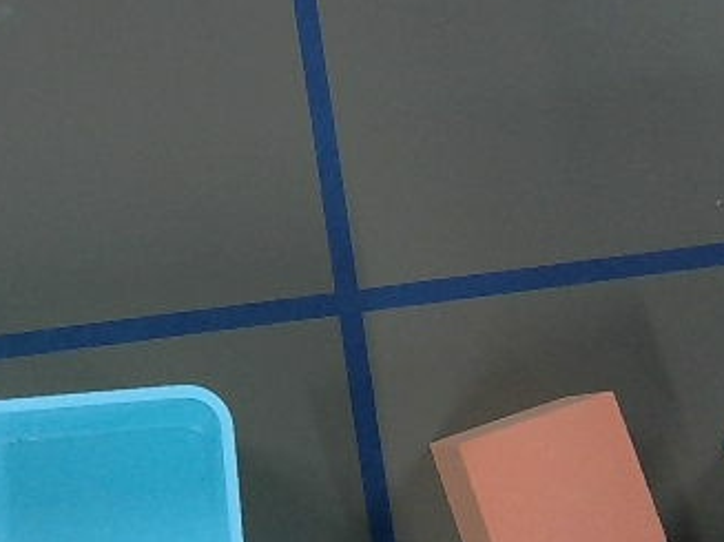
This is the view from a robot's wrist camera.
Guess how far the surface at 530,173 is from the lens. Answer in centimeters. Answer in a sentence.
The surface at 530,173 lies at roughly 45.9 cm from the camera.
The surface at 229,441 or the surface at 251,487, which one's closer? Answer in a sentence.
Of the surface at 251,487 and the surface at 229,441, the camera is closer to the surface at 229,441.
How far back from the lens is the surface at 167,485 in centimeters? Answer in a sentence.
In camera coordinates, the surface at 167,485 has a depth of 41.7 cm.
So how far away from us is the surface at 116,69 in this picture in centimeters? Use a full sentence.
The distance between the camera and the surface at 116,69 comes out to 44.3 cm.
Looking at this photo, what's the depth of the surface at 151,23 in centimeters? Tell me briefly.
The depth of the surface at 151,23 is 44.8 cm.
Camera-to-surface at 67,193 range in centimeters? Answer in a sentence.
The z-distance from the camera to the surface at 67,193 is 43.2 cm.
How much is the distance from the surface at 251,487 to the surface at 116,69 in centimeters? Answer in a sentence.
Between the surface at 251,487 and the surface at 116,69, the distance is 18.9 cm.
